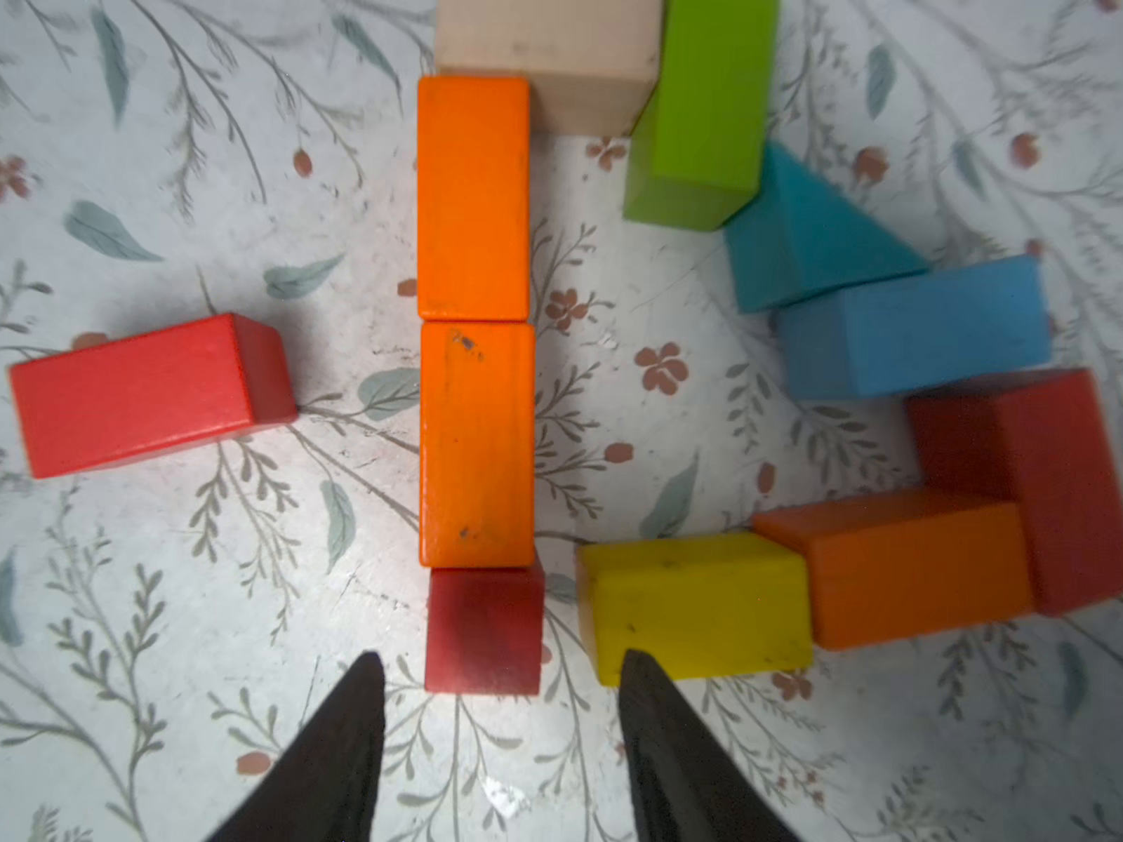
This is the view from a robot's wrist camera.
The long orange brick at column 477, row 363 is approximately 29 mm in width.
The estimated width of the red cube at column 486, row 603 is 29 mm.
